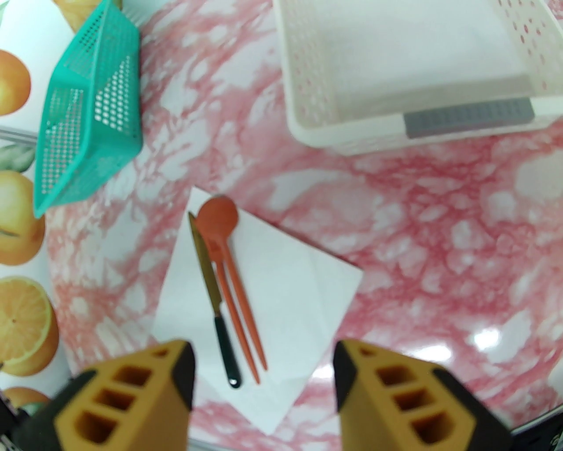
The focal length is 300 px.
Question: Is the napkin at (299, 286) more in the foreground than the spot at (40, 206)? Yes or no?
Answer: Yes

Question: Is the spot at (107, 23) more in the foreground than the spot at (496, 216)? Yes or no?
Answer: No

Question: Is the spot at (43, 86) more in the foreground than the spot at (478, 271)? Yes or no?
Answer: No

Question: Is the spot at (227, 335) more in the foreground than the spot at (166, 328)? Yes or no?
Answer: Yes

